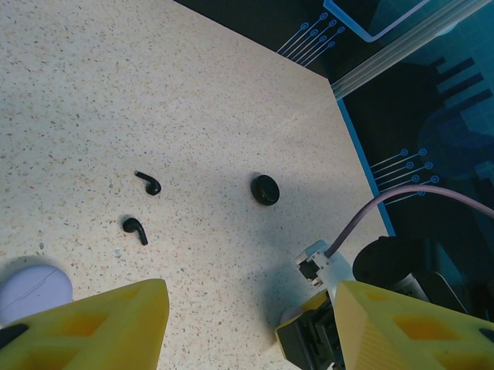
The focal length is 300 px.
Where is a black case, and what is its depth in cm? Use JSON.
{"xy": [265, 190], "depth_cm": 45.0}
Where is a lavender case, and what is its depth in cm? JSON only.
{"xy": [31, 284], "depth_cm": 22.3}
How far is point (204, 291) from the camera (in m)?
0.339
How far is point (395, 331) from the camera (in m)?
0.063
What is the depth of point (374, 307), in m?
0.071
